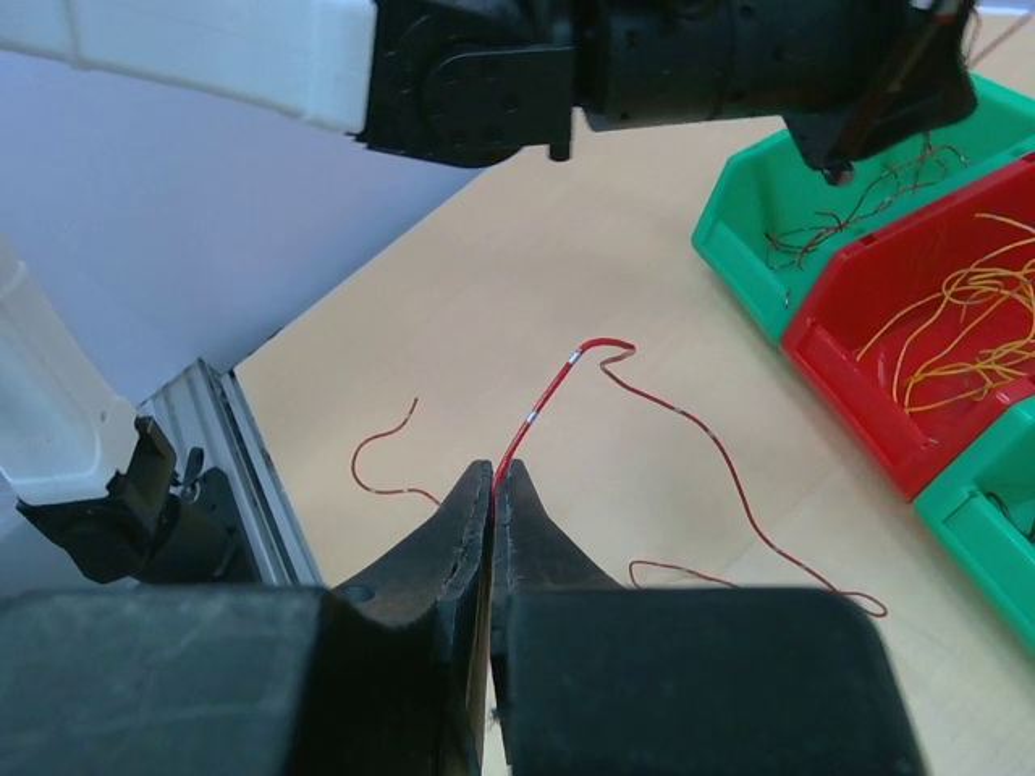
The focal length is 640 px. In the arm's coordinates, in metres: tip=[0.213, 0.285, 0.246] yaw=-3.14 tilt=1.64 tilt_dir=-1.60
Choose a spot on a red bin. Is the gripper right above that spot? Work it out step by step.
Red bin: pixel (890, 270)
Going straight down, the gripper lands at: (695, 739)
Gap right in the image ≈ 0.157 m
Gap up in the image ≈ 0.194 m
Image right, in the arm's axes = (cos(yaw), sin(yaw)) = (cos(-3.14), sin(-3.14)) = (-1.000, -0.002)
Image up, in the arm's axes = (-sin(yaw), cos(yaw)) = (0.002, -1.000)
Move = gap right × image right + gap up × image up = 0.157 × (-1.000, -0.002) + 0.194 × (0.002, -1.000) = (-0.157, -0.194) m
Goal = tip + move = (0.213, 0.285) + (-0.157, -0.194) = (0.056, 0.091) m
Distance to move = √((-0.157)² + (-0.194)²) = 0.250 m
Lined up (within 0.02 m)? 0.250 ≥ 0.02, so no
